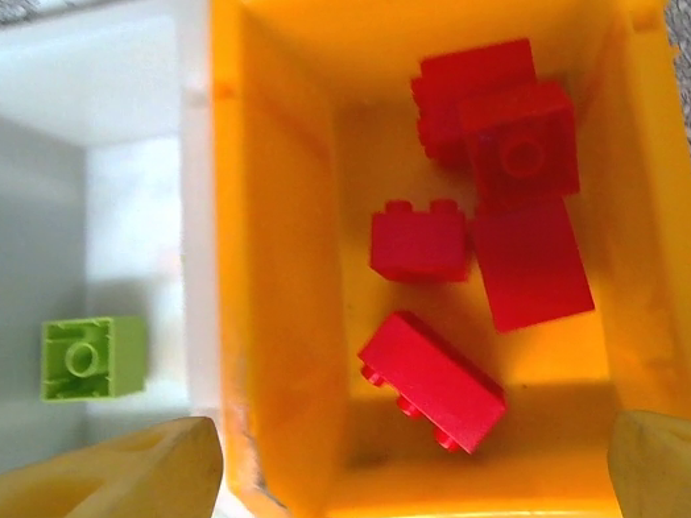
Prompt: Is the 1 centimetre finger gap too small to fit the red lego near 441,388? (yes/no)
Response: Yes.

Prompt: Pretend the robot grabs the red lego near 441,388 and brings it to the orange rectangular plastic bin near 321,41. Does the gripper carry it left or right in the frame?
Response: Left.

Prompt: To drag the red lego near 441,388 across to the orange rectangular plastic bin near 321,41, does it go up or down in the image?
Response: Up.

